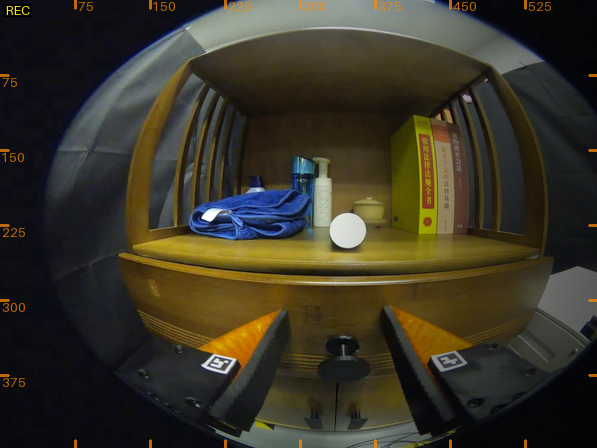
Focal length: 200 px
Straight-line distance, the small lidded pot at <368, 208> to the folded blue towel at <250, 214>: 25.5 centimeters.
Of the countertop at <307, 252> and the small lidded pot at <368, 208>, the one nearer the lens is the countertop.
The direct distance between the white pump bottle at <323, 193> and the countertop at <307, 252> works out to 29.2 centimeters.
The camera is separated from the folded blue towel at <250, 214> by 29.1 centimeters.
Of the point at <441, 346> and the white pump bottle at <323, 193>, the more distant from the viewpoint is the white pump bottle at <323, 193>.
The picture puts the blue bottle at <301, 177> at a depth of 46.0 centimeters.
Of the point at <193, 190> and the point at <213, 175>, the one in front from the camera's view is the point at <193, 190>.
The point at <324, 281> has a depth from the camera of 14.2 centimeters.
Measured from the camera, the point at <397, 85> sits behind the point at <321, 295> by 18.5 centimeters.
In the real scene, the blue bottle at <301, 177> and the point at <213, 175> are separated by 20.7 centimeters, point to point.
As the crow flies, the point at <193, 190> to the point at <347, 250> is 32.6 centimeters.
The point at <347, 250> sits 21.2 centimeters from the camera.
